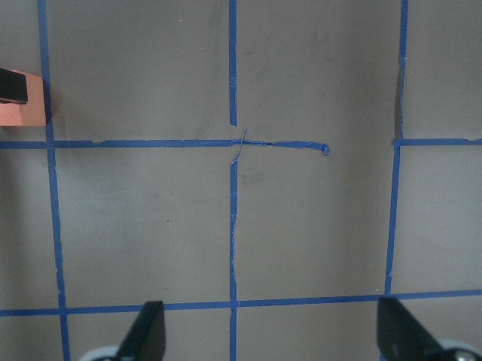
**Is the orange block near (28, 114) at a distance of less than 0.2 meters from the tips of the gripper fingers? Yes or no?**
No

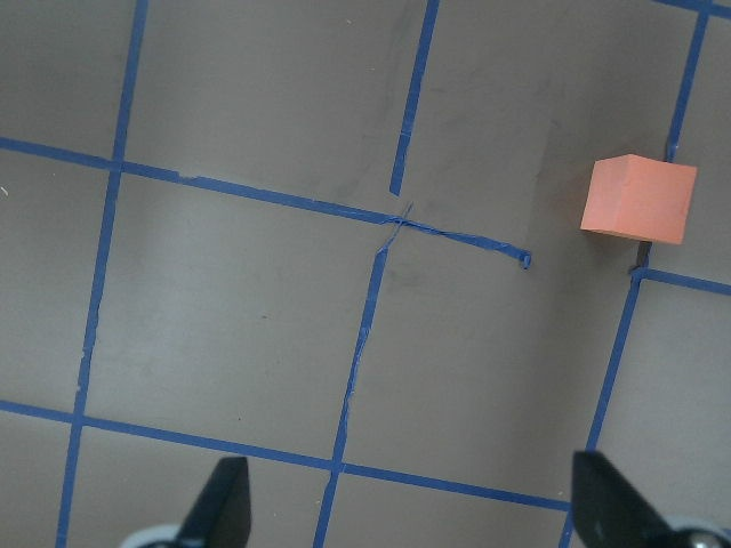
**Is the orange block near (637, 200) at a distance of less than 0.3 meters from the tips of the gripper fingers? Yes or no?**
No

